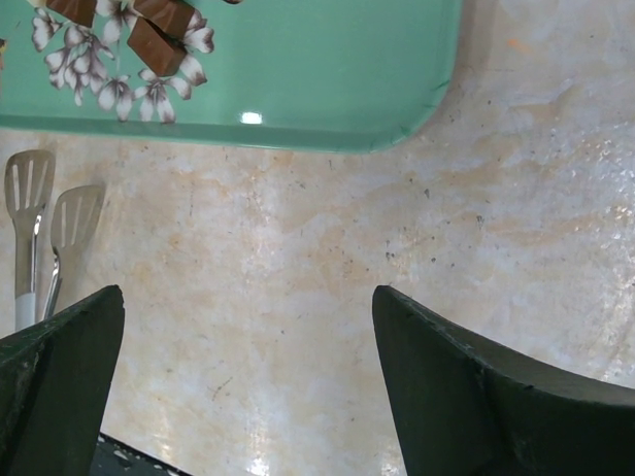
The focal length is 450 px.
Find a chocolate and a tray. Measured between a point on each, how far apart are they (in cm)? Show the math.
Chocolate: pixel (161, 53), depth ≈ 28.0 cm
Tray: pixel (319, 66), depth ≈ 24.9 cm
Difference across the image ≈ 9.7 cm
Depth difference = 28.0 − 24.9 = 3.1 cm
Total distance = √(difference across the image² + depth difference²) = √(9.7² + 3.1²) = 10.2 cm
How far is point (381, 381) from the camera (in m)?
0.275
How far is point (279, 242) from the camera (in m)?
0.290
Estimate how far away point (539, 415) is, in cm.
6.2
